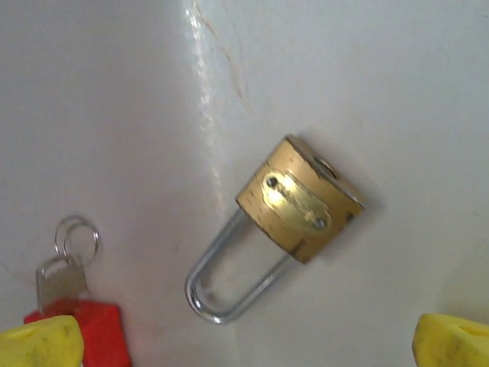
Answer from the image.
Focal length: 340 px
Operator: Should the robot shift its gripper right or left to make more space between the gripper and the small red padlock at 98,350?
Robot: right
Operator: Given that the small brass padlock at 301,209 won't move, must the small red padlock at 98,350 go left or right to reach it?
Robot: right
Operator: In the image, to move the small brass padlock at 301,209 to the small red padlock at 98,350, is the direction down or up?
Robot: down
